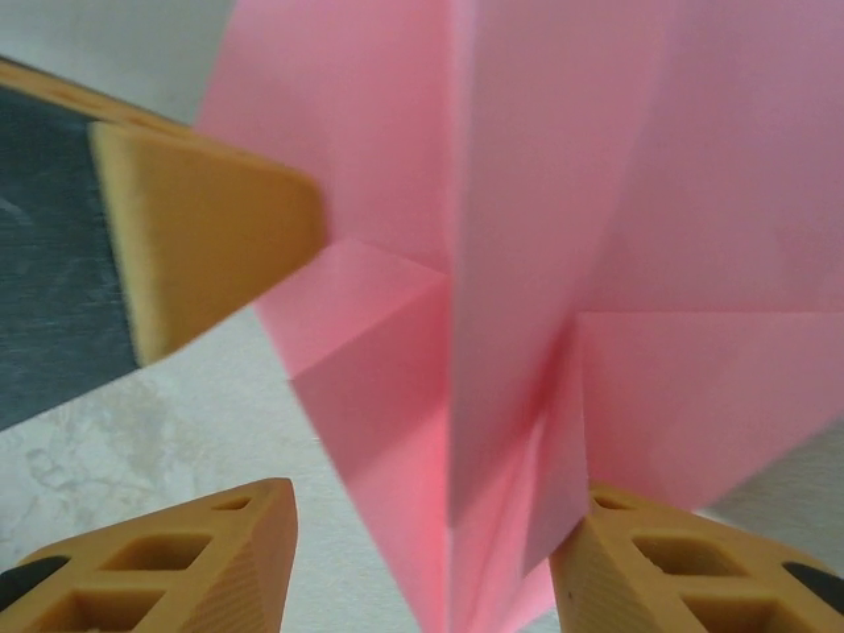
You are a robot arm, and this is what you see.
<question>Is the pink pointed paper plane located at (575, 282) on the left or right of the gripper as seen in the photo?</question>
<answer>right</answer>
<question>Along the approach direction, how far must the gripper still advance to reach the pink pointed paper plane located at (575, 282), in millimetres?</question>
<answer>27</answer>
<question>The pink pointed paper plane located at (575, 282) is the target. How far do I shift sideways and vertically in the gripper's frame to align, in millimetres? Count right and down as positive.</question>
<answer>[30, -31]</answer>
